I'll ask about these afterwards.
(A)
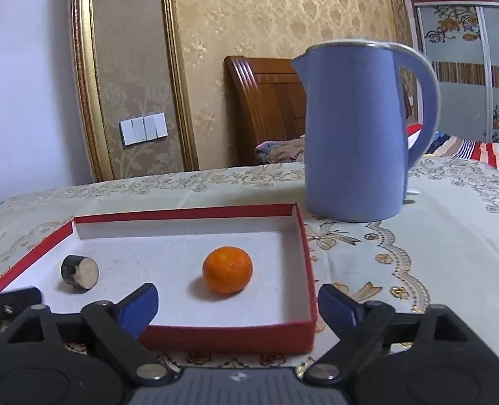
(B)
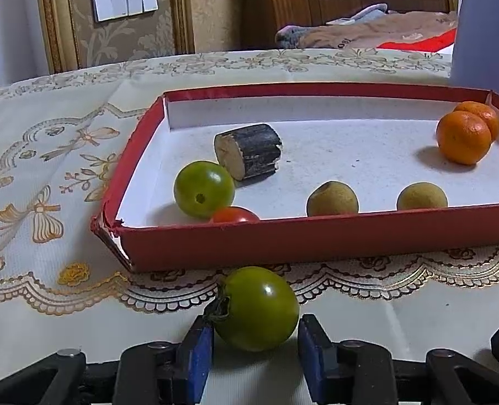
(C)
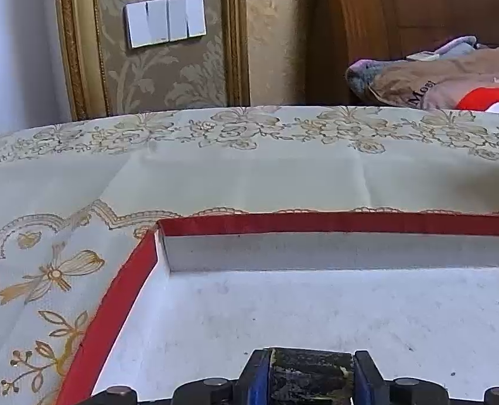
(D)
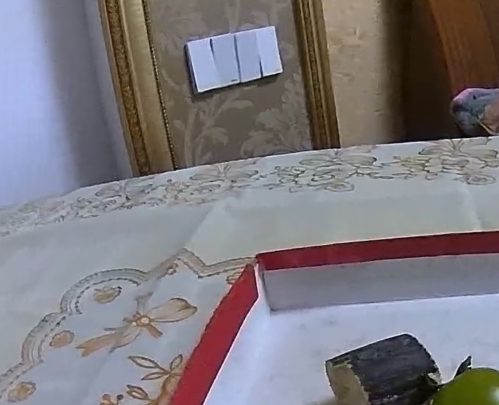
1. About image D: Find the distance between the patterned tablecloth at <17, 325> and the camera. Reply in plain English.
The patterned tablecloth at <17, 325> appears at a camera distance of 36.0 cm.
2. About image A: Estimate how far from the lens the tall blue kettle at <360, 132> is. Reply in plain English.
The z-distance from the camera to the tall blue kettle at <360, 132> is 34.0 cm.
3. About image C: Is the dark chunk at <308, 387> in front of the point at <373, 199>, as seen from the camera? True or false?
true
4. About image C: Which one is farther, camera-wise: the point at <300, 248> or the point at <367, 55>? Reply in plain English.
Comparing the point at <300, 248> with the point at <367, 55>, the object at greater depth is the point at <367, 55>.
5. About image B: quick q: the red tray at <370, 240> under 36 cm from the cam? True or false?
true
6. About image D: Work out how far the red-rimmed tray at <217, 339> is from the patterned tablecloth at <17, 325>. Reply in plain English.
In the real scene, the red-rimmed tray at <217, 339> and the patterned tablecloth at <17, 325> are separated by 19.9 cm, point to point.
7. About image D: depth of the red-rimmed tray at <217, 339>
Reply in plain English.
The depth of the red-rimmed tray at <217, 339> is 23.7 cm.
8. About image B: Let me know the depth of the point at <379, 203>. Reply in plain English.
The z-distance from the camera to the point at <379, 203> is 25.3 cm.
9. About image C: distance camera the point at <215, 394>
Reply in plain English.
The camera depth at the point at <215, 394> is 9.7 cm.
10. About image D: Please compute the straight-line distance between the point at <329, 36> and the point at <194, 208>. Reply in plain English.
In the real scene, the point at <329, 36> and the point at <194, 208> are separated by 71.9 cm, point to point.
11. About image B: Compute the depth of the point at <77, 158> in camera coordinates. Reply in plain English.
The point at <77, 158> sits 31.9 cm from the camera.
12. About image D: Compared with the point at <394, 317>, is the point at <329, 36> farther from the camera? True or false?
true
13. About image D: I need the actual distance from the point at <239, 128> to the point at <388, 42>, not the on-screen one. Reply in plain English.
The actual distance between the point at <239, 128> and the point at <388, 42> is close to 43.6 cm.
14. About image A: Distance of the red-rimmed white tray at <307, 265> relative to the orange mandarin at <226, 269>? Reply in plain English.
Taking depth into account, the orange mandarin at <226, 269> and the red-rimmed white tray at <307, 265> are 6.7 cm apart.
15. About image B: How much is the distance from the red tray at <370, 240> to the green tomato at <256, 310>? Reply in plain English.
A string stretched from the red tray at <370, 240> to the green tomato at <256, 310> would measure 8.0 cm.
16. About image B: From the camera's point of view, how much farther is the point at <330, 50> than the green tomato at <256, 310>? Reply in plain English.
The additional distance from the camera to the point at <330, 50>, beyond the green tomato at <256, 310>, is 48.5 cm.
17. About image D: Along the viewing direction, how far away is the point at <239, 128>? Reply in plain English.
The point at <239, 128> appears at a camera distance of 98.7 cm.
